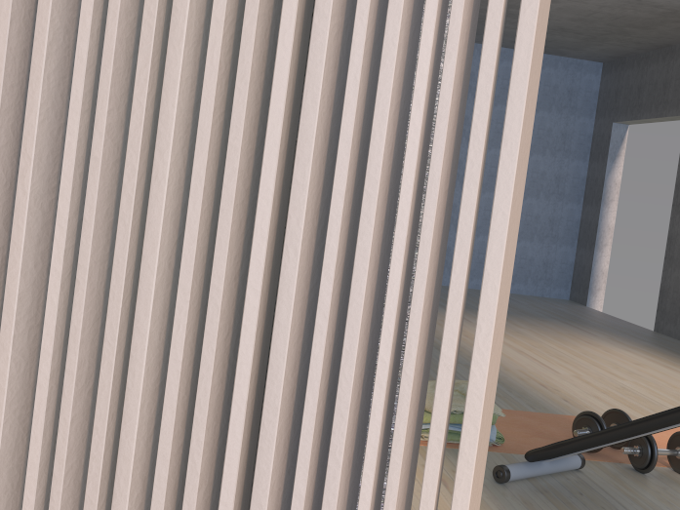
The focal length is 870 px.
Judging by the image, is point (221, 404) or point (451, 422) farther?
point (451, 422)

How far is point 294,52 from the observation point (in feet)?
2.36

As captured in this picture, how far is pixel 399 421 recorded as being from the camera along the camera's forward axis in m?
0.76

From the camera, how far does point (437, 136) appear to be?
74 centimetres

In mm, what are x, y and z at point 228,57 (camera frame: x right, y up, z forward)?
(-94, 167, 720)

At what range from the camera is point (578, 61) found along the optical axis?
9920 mm

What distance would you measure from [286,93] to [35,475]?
1.24ft

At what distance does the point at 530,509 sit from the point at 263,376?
8.00 feet

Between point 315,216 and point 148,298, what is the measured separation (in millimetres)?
158

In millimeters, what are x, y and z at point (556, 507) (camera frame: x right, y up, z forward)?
(745, -869, 3053)

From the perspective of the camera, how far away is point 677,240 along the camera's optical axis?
8.10m

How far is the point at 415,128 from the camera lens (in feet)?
2.42

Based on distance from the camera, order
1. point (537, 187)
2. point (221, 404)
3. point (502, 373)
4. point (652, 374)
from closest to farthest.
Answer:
point (221, 404) → point (502, 373) → point (652, 374) → point (537, 187)

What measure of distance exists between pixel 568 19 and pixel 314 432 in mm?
7812

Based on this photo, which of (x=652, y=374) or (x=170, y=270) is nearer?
(x=170, y=270)

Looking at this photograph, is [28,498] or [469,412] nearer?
[28,498]

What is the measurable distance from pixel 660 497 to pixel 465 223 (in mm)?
2941

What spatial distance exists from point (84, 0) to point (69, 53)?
0.05 meters

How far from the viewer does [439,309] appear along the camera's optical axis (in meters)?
7.81

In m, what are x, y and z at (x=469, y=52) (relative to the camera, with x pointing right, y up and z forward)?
(0.12, 0.18, 0.78)

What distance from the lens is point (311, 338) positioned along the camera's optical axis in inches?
31.0

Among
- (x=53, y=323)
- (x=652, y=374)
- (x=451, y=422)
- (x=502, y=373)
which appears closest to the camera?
(x=53, y=323)

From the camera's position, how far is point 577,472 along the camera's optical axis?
3492mm
